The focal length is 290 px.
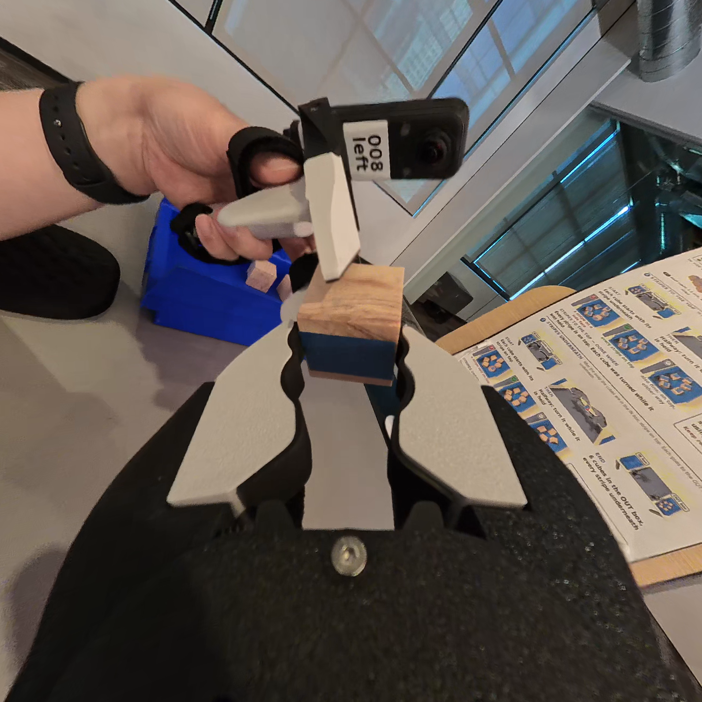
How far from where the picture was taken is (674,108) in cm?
215.8

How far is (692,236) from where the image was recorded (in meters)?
3.805

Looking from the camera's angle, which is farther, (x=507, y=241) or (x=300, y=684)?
(x=507, y=241)

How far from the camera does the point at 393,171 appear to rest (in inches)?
8.28

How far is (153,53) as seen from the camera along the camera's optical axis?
186.0 cm

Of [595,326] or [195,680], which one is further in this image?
[595,326]

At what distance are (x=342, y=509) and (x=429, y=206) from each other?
139.73 inches

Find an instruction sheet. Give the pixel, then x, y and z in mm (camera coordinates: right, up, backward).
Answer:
(588,399), at (288, -58, -357)

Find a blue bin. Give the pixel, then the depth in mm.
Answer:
(212, 300), 333 mm

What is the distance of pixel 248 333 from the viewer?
39.9cm

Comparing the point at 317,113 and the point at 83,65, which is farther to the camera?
the point at 83,65

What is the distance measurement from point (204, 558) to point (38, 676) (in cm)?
2.2

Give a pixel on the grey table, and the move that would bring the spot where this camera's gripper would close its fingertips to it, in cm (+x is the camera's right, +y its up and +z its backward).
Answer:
(76, 380), offset (-24.4, -3.6, -11.9)

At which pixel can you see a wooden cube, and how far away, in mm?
[353,307], 111 mm

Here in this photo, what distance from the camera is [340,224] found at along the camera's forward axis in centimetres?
11.2

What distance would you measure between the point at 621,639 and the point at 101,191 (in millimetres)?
300

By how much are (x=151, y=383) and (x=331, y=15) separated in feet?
9.406

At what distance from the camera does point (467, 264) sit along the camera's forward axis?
4.210 meters

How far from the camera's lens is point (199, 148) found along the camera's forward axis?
16.6 cm

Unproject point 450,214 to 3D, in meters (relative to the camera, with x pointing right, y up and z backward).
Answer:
(1.093, 1.504, -3.244)

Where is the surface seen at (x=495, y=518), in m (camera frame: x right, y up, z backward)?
(0.029, -0.033, -0.058)
